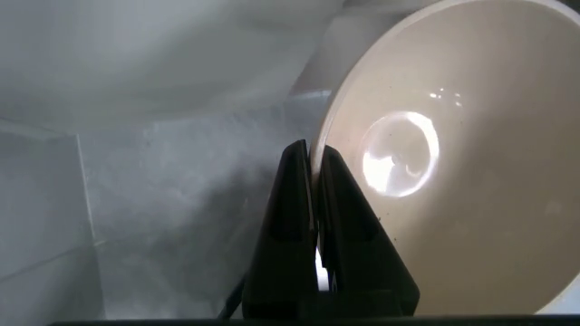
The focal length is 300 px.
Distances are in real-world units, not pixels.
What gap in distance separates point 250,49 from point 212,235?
19.56 inches

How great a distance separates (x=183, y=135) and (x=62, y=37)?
441 mm

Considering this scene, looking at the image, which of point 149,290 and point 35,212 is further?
point 149,290

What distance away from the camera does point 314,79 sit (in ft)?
1.956

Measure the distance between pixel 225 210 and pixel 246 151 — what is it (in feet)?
0.469

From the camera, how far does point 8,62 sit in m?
0.217

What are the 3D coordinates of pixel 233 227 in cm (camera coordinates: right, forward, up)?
(-13.3, 67.9, -14.3)

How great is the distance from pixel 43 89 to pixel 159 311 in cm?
56.7

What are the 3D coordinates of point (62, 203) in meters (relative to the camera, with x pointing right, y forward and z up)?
(-0.415, 0.526, -0.068)

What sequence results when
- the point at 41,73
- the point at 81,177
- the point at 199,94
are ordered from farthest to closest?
the point at 81,177, the point at 199,94, the point at 41,73

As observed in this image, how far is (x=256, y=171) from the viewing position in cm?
67.4

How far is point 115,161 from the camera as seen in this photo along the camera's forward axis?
1.991 feet

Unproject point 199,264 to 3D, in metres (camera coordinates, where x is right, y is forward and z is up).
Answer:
(-0.210, 0.675, -0.228)

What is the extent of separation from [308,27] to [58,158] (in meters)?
0.527

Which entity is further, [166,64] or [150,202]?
[150,202]

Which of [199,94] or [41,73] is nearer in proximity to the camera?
[41,73]

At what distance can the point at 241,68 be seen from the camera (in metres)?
0.324

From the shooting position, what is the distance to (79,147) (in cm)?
58.9

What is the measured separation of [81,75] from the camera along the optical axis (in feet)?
0.855

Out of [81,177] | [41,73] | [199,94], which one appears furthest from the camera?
[81,177]

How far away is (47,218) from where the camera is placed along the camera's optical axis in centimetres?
47.7

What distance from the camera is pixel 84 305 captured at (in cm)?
56.7

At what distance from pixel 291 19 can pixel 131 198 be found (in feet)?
1.796
